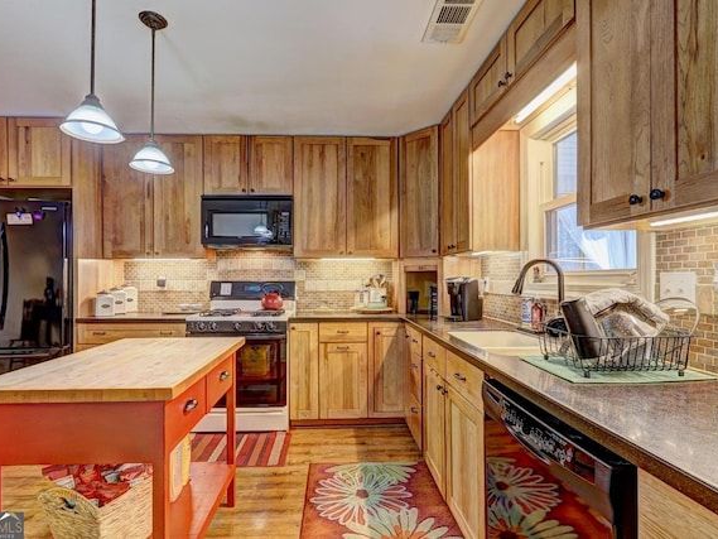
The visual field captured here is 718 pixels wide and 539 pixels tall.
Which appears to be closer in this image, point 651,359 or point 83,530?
point 651,359

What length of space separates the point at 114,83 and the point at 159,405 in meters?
2.32

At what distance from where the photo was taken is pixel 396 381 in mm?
3276

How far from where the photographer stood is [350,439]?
118 inches

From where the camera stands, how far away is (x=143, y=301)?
12.1 ft

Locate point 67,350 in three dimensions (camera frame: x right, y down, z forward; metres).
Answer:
(-2.25, 0.62, 3.07)

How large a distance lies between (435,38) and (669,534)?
2149 millimetres

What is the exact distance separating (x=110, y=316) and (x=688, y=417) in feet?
11.8

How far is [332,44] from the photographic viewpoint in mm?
2184

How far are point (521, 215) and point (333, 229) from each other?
1.54 meters

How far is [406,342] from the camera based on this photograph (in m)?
3.23

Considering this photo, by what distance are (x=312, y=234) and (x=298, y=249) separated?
0.58ft

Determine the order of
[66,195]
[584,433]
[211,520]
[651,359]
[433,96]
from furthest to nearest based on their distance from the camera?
1. [66,195]
2. [433,96]
3. [211,520]
4. [651,359]
5. [584,433]

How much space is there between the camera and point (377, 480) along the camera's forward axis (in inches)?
94.0

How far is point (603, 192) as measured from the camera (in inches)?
49.8

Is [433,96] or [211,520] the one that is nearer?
[211,520]

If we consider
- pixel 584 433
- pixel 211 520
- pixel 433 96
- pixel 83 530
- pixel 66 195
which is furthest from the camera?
pixel 66 195

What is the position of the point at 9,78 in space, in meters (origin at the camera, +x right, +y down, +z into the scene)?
(-2.23, -1.21, 2.53)

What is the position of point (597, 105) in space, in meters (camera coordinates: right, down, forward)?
(0.74, -0.51, 1.29)

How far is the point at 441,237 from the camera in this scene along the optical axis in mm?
3283

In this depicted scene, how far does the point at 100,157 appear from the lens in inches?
132

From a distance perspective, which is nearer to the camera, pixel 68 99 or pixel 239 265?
pixel 68 99

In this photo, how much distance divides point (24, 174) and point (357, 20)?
2.96 metres
